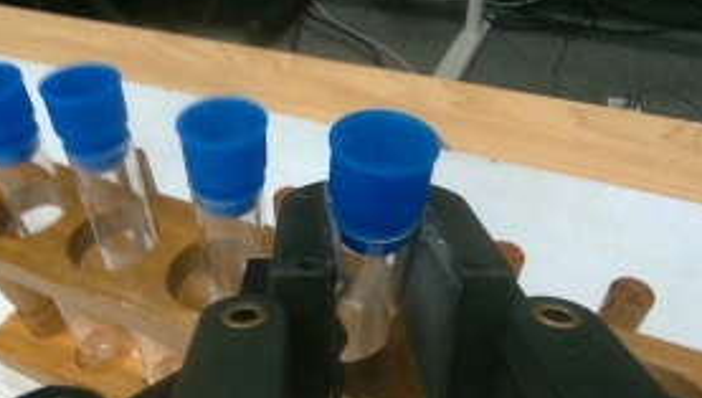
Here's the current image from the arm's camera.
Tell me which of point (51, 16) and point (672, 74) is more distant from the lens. point (672, 74)
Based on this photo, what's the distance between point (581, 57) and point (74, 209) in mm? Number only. 1653
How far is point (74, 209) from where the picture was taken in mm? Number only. 139
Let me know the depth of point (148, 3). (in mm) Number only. 1493
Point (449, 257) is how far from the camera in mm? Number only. 77
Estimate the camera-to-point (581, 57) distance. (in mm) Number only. 1578
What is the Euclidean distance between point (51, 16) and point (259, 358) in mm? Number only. 518
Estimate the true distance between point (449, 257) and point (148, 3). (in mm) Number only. 1625
